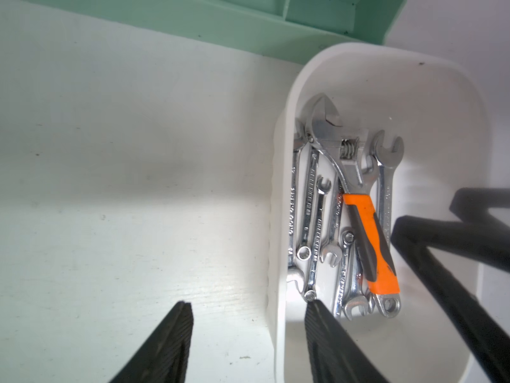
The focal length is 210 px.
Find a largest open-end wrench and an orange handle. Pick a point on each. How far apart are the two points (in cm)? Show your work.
Largest open-end wrench: pixel (331, 138), depth ≈ 20.4 cm
Orange handle: pixel (372, 246), depth ≈ 19.9 cm
Offset across the image ≈ 10.1 cm
Depth offset = 20.4 − 19.9 = 0.5 cm
Straight-line distance = √(offset across the image² + depth offset²) = √(10.1² + 0.5²) = 10.1 cm
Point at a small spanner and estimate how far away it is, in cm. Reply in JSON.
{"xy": [304, 250], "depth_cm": 20.4}
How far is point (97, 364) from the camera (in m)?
0.176
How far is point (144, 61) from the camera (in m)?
0.174
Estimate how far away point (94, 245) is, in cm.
17.2
